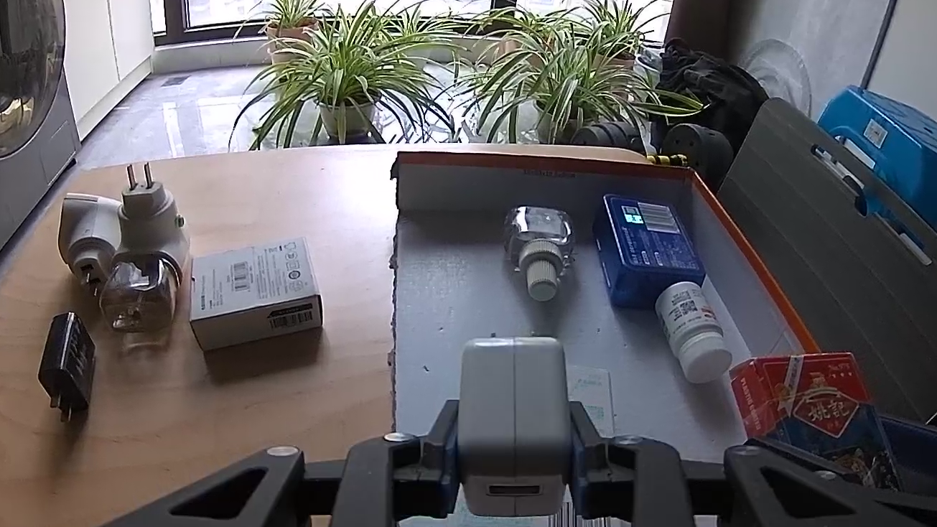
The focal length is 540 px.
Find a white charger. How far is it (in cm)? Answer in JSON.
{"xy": [513, 406], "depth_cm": 12.2}
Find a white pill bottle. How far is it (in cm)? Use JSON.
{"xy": [693, 330], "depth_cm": 28.6}
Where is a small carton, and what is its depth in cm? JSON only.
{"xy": [256, 291], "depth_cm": 27.2}
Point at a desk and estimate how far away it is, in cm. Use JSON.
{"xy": [230, 413], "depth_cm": 24.1}
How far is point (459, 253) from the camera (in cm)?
35.4
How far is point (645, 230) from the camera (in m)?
0.346
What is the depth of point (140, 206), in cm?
26.2
